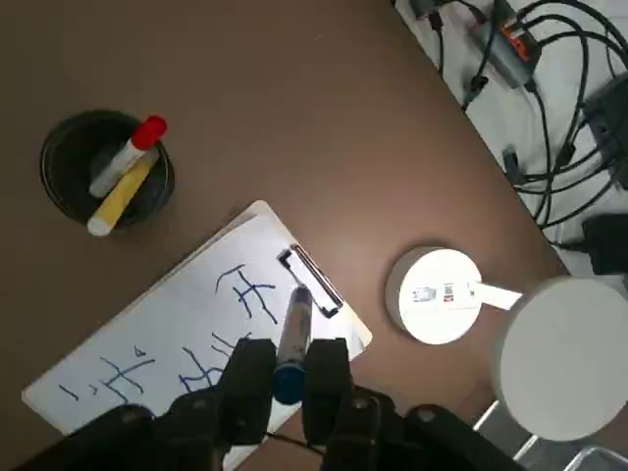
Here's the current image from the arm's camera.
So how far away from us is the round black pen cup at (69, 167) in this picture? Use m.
0.318
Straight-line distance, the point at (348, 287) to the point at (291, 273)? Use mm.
73
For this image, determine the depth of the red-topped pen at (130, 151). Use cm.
29.0
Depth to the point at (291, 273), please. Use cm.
43.1
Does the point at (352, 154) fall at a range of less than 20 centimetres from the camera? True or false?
False
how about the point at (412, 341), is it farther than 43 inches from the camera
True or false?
False
